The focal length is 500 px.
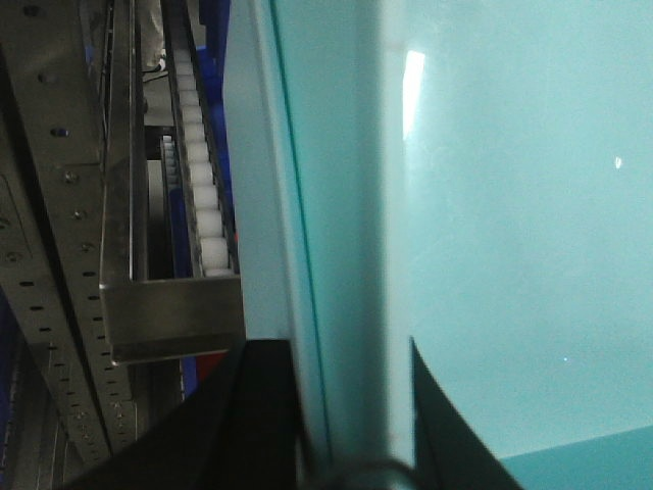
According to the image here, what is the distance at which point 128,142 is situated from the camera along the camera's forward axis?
438mm

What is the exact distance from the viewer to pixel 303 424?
0.08 meters

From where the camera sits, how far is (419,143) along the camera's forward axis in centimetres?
18.9

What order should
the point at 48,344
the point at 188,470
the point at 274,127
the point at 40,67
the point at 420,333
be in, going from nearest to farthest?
1. the point at 188,470
2. the point at 274,127
3. the point at 420,333
4. the point at 40,67
5. the point at 48,344

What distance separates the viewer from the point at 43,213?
16.74 inches

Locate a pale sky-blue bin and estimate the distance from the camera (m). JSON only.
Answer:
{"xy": [490, 204], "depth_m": 0.197}

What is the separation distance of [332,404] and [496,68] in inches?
6.19

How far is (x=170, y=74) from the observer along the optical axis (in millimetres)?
647

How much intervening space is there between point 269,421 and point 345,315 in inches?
0.78

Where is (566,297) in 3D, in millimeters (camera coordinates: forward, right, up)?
(210, 104, -31)

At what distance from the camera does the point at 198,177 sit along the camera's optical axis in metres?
0.50

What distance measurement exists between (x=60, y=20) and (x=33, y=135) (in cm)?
8.9

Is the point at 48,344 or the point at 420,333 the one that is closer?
the point at 420,333

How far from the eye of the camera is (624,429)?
223 millimetres

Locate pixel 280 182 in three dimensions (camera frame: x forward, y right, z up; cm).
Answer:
(9.1, -0.6, 0.7)

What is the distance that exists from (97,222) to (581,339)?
1.233 feet

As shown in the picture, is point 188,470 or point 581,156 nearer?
point 188,470

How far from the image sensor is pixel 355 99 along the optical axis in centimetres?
7.4
